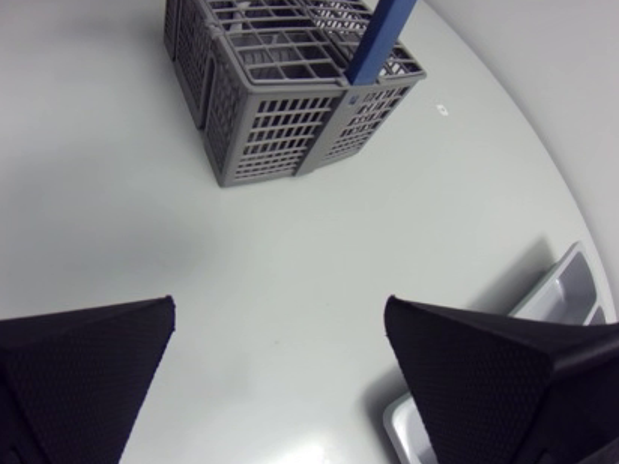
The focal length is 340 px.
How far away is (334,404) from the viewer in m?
0.232

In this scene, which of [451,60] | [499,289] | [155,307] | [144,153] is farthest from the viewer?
[451,60]

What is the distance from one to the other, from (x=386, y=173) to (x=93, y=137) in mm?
280

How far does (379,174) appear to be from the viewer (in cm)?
33.2

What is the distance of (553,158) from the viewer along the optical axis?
53.3 centimetres

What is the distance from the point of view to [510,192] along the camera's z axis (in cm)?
41.2

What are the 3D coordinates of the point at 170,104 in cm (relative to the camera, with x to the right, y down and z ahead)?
(-12.7, -11.8, 28.1)

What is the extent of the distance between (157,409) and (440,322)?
19.7cm

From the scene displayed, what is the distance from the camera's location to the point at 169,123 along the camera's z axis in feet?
0.894

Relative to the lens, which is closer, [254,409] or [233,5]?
[233,5]

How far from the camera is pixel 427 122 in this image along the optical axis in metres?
0.399

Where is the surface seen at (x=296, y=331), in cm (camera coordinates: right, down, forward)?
(-0.9, 7.3, 24.5)

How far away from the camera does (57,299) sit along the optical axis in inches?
7.47

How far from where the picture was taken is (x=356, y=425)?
0.758ft

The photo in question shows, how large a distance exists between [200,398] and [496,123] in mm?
546

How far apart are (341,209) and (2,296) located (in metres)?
0.291

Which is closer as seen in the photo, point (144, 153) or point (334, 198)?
point (144, 153)

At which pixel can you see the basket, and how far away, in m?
(284, 63), 0.175 m
